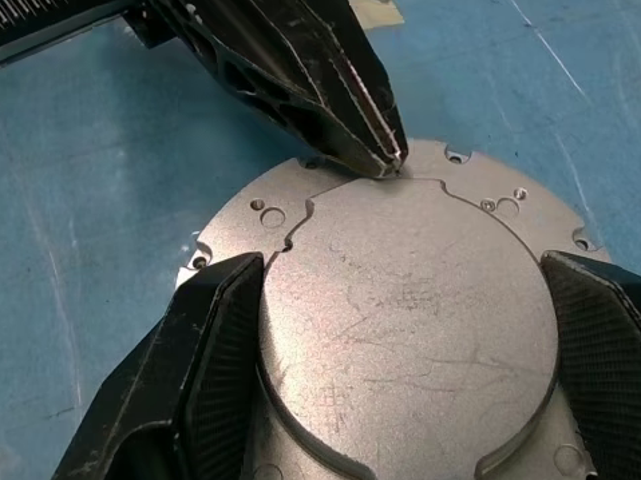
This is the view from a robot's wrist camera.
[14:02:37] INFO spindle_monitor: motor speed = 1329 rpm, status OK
(1) Estimate how far the lid at (x=410, y=328) lies from pixel (x=361, y=238) in the physical scene.
Solution: 2.1cm
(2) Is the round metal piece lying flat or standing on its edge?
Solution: Lying flat
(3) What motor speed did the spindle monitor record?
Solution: The spindle monitor recorded a motor speed of 1329 rpm.
(4) How far from pixel (x=94, y=71) is pixel (x=200, y=471)?
Solution: 16.5cm
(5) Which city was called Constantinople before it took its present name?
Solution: Istanbul, in Turkey, was formerly called Constantinople.
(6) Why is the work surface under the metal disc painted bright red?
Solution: The surface under the metal disc is actually blue, not red.
(7) Of pixel (x=145, y=30) and pixel (x=200, y=471), which sits deeper in the scene?
Solution: pixel (x=145, y=30)
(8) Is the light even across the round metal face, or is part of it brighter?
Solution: Uneven, with a brighter sheen on the left
(9) Check whether the distance from the camera to the lid at (x=410, y=328) is below 20cm.
Solution: yes
